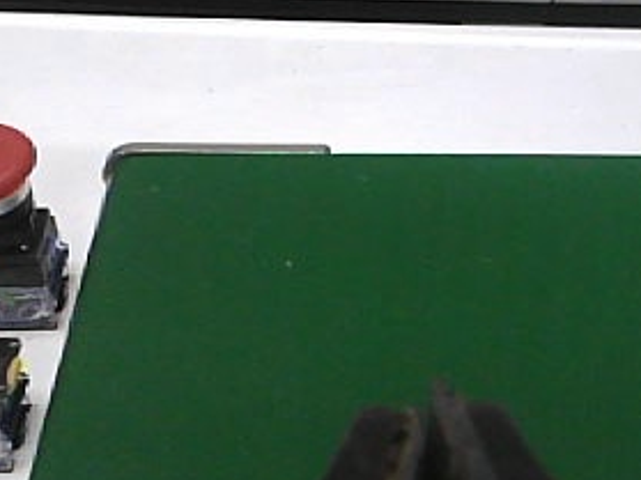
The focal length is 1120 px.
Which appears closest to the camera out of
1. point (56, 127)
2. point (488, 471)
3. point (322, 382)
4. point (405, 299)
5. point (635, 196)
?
point (488, 471)

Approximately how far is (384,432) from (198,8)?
0.51 metres

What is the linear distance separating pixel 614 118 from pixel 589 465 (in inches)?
10.12

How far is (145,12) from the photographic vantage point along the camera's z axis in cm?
59.6

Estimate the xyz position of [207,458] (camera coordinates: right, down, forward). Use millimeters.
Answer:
(-31, 60, 315)

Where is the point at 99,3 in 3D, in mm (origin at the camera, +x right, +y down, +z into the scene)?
(-114, -123, 598)

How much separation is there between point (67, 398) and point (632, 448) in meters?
0.16

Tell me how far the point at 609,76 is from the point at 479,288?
232 millimetres

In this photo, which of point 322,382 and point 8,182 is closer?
point 322,382

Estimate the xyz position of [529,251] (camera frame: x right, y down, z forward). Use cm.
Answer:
(6.9, 0.4, 36.8)

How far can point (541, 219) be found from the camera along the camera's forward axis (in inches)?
14.95

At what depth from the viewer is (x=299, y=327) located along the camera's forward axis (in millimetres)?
349

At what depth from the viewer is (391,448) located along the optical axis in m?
0.11

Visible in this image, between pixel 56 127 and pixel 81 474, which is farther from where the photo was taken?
pixel 56 127

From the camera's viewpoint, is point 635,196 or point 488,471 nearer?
point 488,471

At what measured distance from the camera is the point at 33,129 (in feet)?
1.73

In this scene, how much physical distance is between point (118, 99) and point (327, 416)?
0.875ft

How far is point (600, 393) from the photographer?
32.6 centimetres

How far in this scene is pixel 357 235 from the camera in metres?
0.38

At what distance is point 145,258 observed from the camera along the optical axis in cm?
37.2

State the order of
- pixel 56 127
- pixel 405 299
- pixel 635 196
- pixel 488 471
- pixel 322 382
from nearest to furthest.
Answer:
1. pixel 488 471
2. pixel 322 382
3. pixel 405 299
4. pixel 635 196
5. pixel 56 127

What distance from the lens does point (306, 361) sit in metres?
0.34

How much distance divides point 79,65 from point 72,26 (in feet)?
0.11
